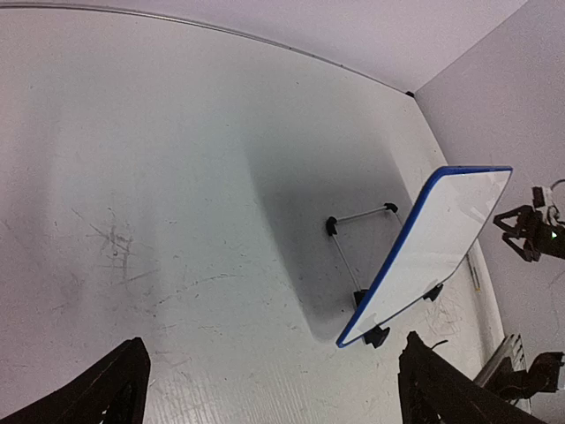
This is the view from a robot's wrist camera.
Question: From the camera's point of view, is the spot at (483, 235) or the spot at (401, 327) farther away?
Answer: spot at (483, 235)

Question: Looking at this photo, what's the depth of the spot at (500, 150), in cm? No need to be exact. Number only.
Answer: 61

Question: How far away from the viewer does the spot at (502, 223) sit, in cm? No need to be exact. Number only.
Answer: 46

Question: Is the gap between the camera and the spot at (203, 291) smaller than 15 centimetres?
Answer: no

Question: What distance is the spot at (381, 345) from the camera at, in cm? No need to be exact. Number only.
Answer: 35

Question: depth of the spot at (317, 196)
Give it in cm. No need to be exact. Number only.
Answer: 39

